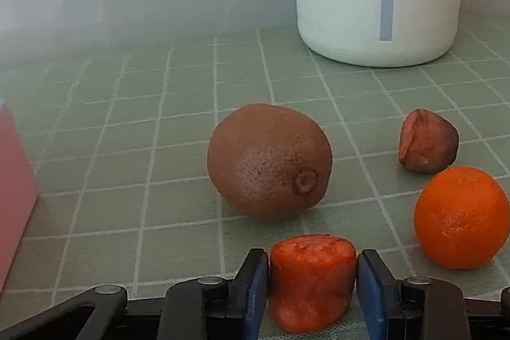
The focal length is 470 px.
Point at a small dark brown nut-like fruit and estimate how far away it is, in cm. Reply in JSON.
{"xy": [428, 149], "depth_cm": 20.9}
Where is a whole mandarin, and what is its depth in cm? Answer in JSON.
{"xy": [462, 217], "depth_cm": 16.0}
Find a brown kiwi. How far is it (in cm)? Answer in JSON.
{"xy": [269, 161], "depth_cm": 17.7}
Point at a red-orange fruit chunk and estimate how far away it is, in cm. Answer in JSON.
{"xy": [312, 281], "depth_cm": 13.4}
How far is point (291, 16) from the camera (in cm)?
41.5
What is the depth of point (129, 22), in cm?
39.2
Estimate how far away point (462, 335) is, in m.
0.08
